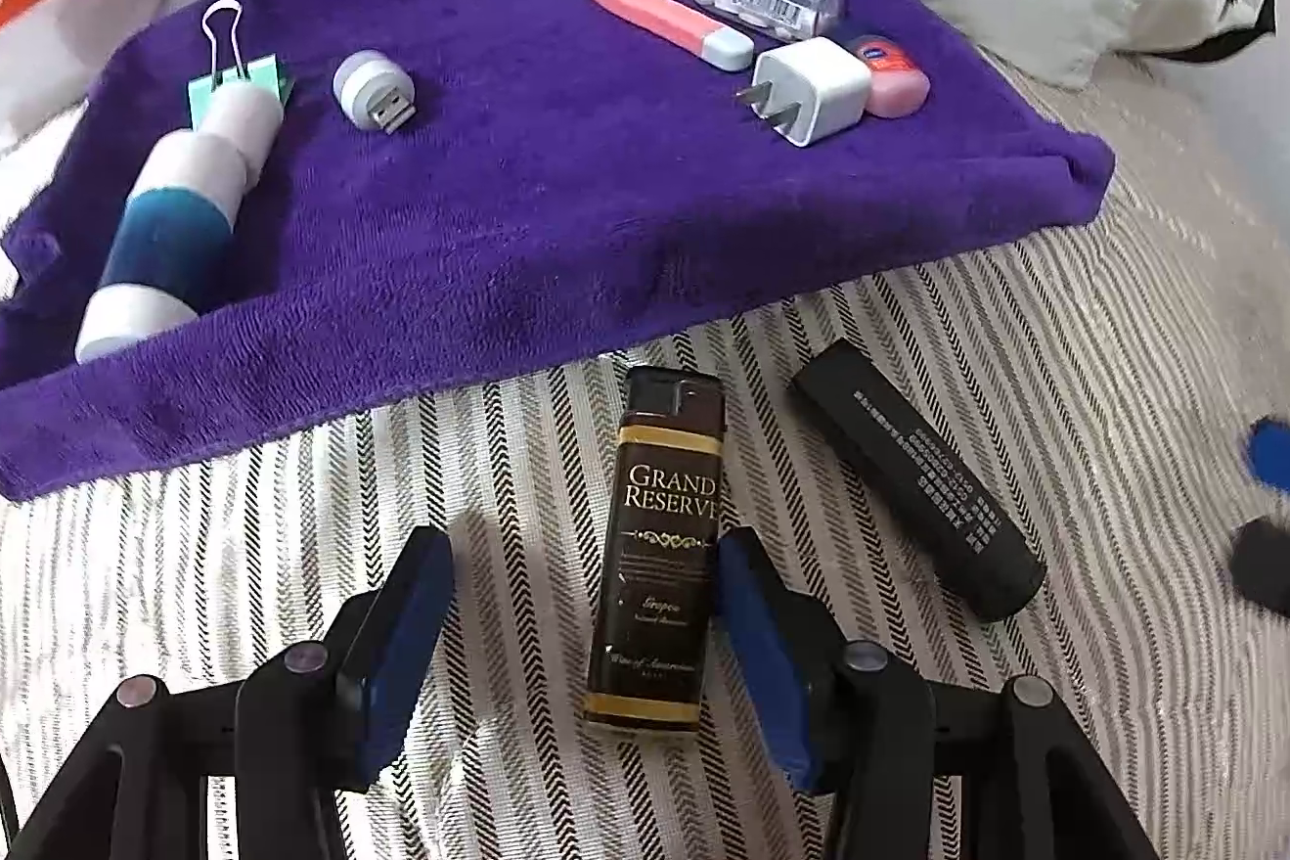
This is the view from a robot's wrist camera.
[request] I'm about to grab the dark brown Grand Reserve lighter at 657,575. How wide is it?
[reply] about 2.2 centimeters
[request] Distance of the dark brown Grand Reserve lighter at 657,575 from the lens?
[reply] about 11.2 centimeters
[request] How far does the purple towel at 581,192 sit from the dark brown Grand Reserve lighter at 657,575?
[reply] about 10.5 centimeters
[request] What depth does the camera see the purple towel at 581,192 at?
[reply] about 16.2 centimeters
